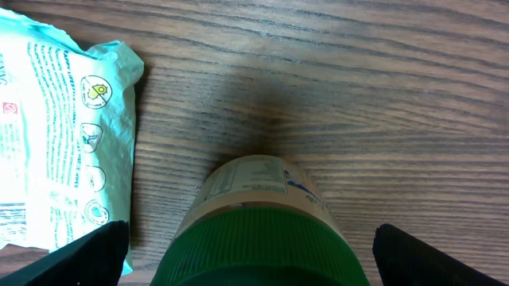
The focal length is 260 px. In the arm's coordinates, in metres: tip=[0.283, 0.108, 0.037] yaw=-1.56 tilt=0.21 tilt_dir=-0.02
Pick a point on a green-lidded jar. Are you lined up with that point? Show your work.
Green-lidded jar: pixel (258, 237)
Where the gripper would land: (252, 188)
Offset right in the picture: about 0.002 m
Offset up in the picture: about 0.019 m (as if seen from straight overhead; perspective puts the point's pixel below the landing spot)
Picture right, in the arm's axes = (cos(yaw), sin(yaw)) = (cos(-1.56), sin(-1.56)) = (0.011, -1.000)
Picture up, in the arm's axes = (-sin(yaw), cos(yaw)) = (1.000, 0.011)
Move = offset right * picture right + offset up * picture up = 0.002 * (0.011, -1.000) + 0.019 * (1.000, 0.011) = (0.019, -0.002) m
Goal = tip + move = (0.283, 0.108) + (0.019, -0.002) = (0.302, 0.106) m
Length of the move = sqrt(0.019^2 + (-0.002)^2) = 0.019 m
Lined up (within 0.02 m)? 0.019 < 0.02, so yes
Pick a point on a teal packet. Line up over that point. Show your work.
Teal packet: pixel (67, 116)
Where the gripper would land: (252, 188)
Offset right in the picture: about -0.077 m
Offset up in the picture: about 0.042 m
Picture right, in the arm's axes = (cos(yaw), sin(yaw)) = (cos(-1.56), sin(-1.56)) = (0.011, -1.000)
Picture up, in the arm's axes = (-sin(yaw), cos(yaw)) = (1.000, 0.011)
Move = offset right * picture right + offset up * picture up = -0.077 * (0.011, -1.000) + 0.042 * (1.000, 0.011) = (0.041, 0.077) m
Goal = tip + move = (0.283, 0.108) + (0.041, 0.077) = (0.324, 0.185) m
Length of the move = sqrt(0.041^2 + 0.077^2) = 0.087 m
Lined up to begin with (within 0.02 m)? 0.087 >= 0.02, so no
